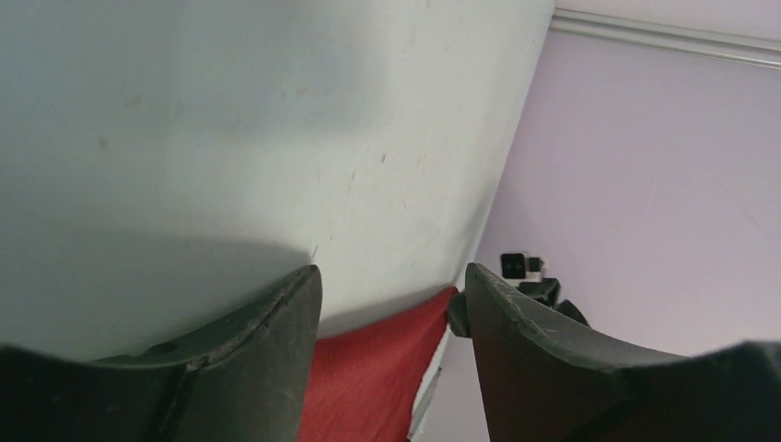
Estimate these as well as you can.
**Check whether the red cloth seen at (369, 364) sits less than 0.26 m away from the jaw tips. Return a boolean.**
true

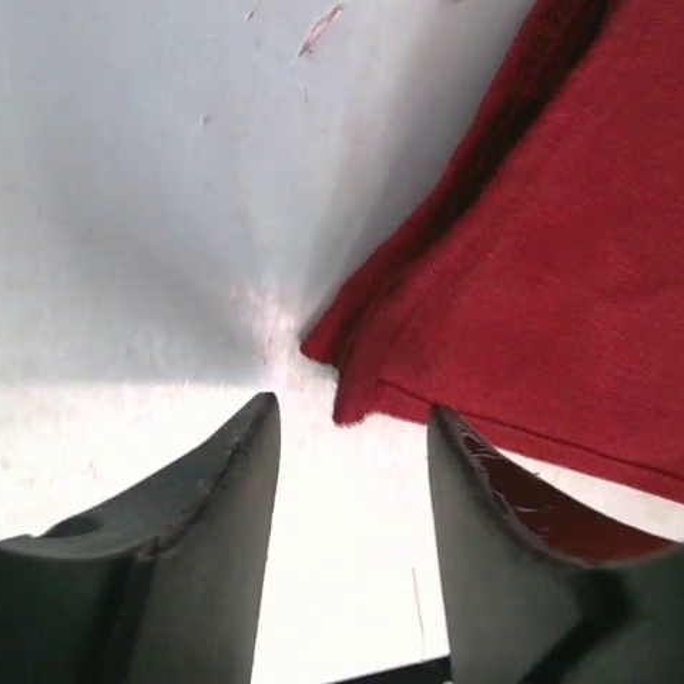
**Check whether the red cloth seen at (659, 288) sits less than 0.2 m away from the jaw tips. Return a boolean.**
true

